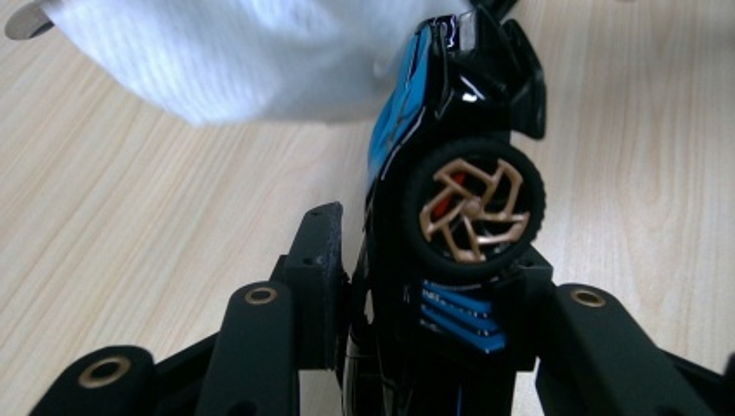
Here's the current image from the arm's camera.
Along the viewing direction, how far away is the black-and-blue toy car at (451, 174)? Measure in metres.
Around 0.065 m
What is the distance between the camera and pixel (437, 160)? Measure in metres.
Around 0.064 m
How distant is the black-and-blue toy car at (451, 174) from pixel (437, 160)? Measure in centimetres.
Around 0.4 cm
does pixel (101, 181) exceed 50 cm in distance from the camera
No
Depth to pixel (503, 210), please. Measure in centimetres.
Around 6.5 cm
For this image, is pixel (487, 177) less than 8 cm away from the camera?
Yes
